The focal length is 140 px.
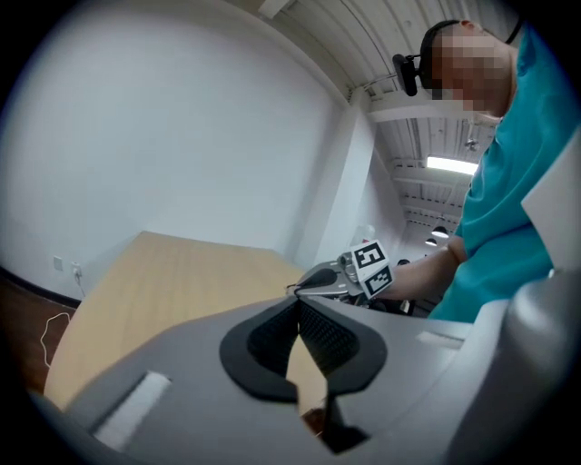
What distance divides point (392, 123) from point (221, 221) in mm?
2634

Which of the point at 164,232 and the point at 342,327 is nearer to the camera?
the point at 342,327

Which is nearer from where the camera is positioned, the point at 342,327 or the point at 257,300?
the point at 342,327

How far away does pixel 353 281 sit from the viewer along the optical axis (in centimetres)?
22.8

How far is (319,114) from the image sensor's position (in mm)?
1106

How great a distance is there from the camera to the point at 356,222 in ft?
6.979

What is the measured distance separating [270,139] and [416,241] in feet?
18.121

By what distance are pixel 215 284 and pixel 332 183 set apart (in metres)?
1.237

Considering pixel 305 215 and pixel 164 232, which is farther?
pixel 305 215

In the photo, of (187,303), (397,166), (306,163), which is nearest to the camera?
(187,303)

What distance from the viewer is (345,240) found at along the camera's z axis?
1514mm

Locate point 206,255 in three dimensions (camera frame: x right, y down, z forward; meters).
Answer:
(-0.469, 0.134, 0.668)

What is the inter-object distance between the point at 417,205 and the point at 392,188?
1550 millimetres

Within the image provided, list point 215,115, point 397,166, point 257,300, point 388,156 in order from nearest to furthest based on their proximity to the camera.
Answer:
point 257,300 → point 215,115 → point 388,156 → point 397,166

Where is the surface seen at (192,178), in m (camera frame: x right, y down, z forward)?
(-0.625, -0.327, 0.707)

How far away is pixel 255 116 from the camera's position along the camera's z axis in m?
0.804

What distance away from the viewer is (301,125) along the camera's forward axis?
104.1 cm

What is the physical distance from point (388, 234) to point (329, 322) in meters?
4.481

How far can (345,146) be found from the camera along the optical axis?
1202mm

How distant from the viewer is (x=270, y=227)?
3.773 ft

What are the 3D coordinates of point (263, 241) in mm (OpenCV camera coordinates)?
(-248, 86, 1149)

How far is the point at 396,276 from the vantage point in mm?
245

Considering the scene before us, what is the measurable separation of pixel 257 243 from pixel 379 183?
8.422 ft
